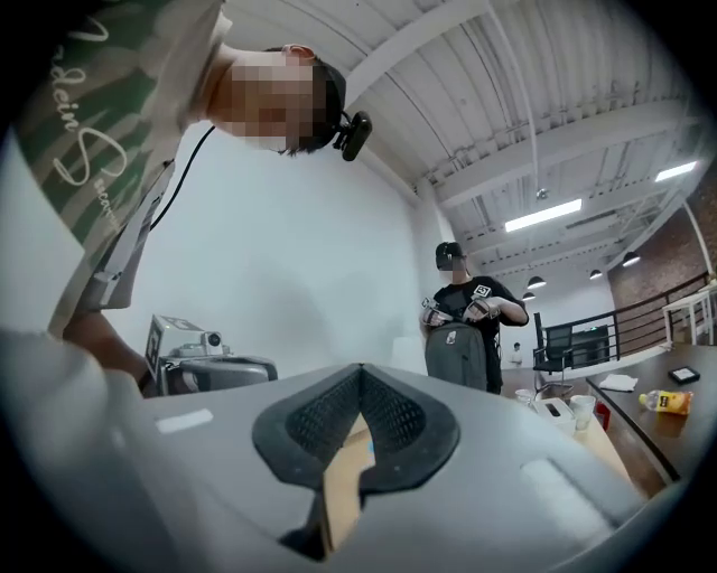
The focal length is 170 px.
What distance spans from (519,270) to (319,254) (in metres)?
5.85

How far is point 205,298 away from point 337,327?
0.57m

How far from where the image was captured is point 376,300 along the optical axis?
1.06 metres

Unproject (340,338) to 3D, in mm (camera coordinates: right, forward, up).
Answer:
(-104, 806, -269)

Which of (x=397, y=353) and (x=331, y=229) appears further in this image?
(x=331, y=229)

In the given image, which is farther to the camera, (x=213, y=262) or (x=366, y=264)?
(x=366, y=264)

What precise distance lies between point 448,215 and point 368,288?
2.54 meters

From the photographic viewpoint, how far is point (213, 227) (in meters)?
0.52

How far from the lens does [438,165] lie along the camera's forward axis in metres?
1.73

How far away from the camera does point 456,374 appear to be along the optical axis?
65.6cm

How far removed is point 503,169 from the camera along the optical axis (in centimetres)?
132.3

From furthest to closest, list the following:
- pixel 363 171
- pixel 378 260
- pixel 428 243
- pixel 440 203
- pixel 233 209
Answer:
pixel 440 203, pixel 428 243, pixel 363 171, pixel 378 260, pixel 233 209

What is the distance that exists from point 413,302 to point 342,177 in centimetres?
112.3

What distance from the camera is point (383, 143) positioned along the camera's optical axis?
152.1cm

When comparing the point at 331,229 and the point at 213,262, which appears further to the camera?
the point at 331,229

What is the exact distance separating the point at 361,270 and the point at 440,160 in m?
1.81

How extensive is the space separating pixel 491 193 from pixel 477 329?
2557 mm

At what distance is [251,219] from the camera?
0.63 meters

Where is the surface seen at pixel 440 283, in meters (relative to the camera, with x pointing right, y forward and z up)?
(0.713, 1.436, 0.001)

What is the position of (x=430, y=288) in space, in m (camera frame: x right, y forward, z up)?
(0.631, 1.474, -0.039)

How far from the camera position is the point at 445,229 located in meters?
1.75

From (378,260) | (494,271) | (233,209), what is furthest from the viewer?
(494,271)

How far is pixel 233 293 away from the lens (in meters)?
0.54
